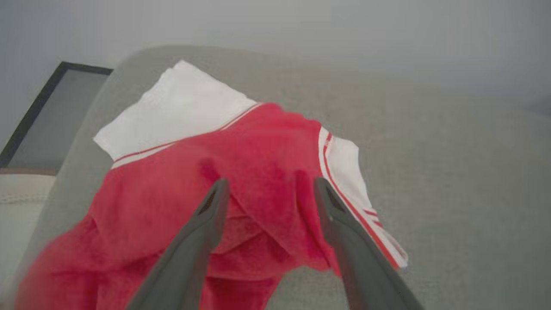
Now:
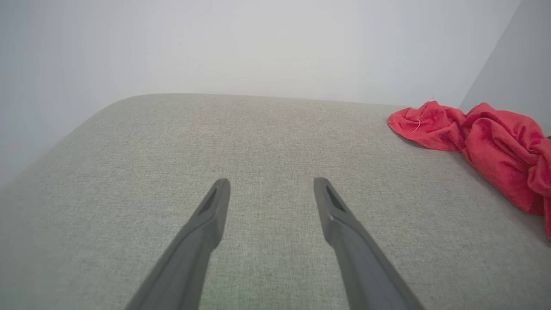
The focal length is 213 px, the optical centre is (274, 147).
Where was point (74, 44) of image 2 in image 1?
out of view
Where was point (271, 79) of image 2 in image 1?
[359, 61]
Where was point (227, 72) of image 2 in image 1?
[305, 41]
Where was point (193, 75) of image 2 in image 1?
[257, 37]
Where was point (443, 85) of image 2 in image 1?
out of view
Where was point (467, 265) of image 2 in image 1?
out of view
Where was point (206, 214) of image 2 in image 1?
on the gripper
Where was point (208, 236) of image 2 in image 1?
on the gripper
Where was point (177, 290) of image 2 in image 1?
on the gripper
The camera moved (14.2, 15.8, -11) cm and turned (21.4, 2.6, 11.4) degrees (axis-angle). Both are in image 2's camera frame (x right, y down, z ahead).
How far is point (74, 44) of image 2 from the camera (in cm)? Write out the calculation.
Same point in image 1: out of view, so can't triangulate
Estimated depth ≈ 51.1 cm
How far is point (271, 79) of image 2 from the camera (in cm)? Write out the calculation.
Same point in image 1: (359, 61)
Lens distortion: small
Without the rotation = (359, 61) rotated by (-21.4, -2.6, -11.4) degrees = (332, 133)
Disparity in x = 332 − 271 = 61 px
Pixels from centre = 332 − 274 = 58 px
Depth = (focal length × move right − pixels from centre × move ahead) / disparity = (213 × 14.2 − 58 × (-11)) / 61 = (3024.6 − (-638)) / 61 = 3662.6 / 61 = 60.0 cm
